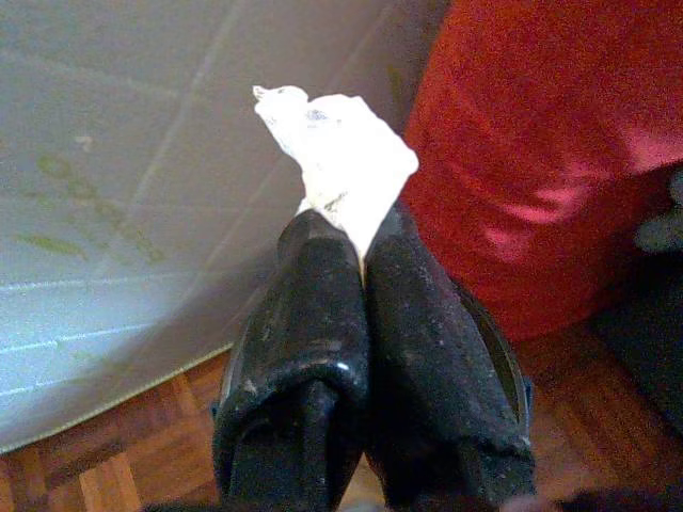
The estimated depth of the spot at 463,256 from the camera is 38.9 cm.
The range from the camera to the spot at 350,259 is 6.6 cm.
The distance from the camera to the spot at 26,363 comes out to 43.3 cm.
